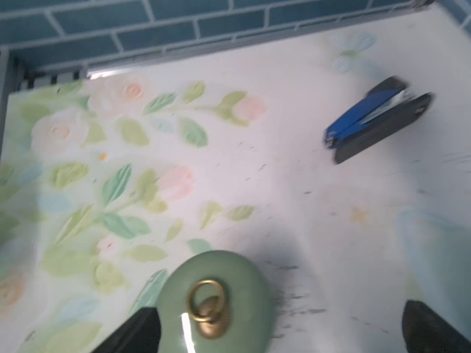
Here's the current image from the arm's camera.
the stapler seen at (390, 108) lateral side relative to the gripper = Right
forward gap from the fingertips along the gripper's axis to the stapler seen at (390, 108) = 25.3 cm
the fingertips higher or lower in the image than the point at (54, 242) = Lower
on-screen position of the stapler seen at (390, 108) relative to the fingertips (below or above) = Above
